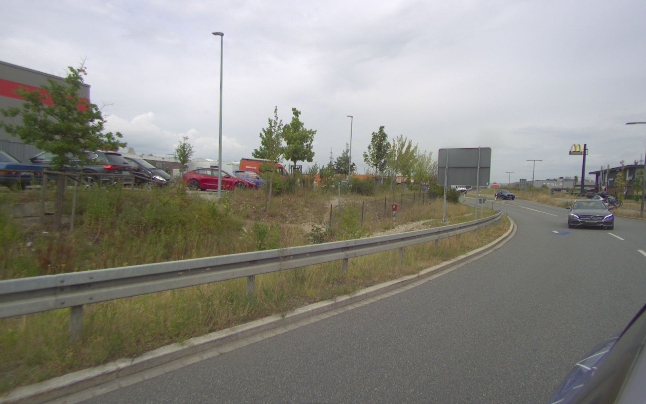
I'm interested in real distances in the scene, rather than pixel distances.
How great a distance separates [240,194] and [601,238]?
1604 cm

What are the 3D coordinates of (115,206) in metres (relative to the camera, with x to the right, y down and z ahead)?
(-6.72, 0.28, 11.03)

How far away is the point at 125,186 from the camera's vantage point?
12276 mm

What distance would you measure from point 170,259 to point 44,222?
11.9ft

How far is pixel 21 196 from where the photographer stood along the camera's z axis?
32.2 ft

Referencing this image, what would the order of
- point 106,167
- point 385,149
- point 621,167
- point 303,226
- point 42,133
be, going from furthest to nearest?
point 621,167, point 385,149, point 303,226, point 106,167, point 42,133

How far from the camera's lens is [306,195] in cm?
1831

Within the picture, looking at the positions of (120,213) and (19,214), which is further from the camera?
(120,213)

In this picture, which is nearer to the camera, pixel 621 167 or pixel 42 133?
pixel 42 133

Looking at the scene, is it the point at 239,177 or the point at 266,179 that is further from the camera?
the point at 239,177

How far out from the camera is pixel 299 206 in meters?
17.4

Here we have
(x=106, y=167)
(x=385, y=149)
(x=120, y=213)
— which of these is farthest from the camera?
(x=385, y=149)

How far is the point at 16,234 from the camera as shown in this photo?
8.56m

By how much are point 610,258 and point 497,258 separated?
272cm

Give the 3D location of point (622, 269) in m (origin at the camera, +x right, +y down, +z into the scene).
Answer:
(6.43, 1.45, 7.06)

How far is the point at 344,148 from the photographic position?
42.6m

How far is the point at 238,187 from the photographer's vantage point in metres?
19.3

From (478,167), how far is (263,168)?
12040 millimetres

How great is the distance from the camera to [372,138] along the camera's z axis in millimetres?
31686

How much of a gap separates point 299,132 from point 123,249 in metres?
12.8

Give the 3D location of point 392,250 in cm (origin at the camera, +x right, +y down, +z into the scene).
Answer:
(188, 129, 847)

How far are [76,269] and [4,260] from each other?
1418 millimetres

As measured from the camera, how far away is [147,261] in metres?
9.92
